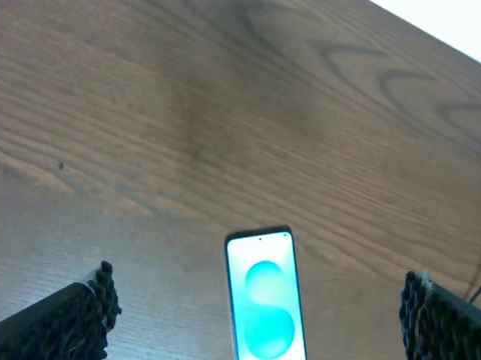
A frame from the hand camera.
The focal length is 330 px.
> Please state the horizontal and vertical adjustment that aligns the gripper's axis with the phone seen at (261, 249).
Left 0.001 meters, then down 0.143 meters.
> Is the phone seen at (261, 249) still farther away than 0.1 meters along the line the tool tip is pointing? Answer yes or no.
Yes.
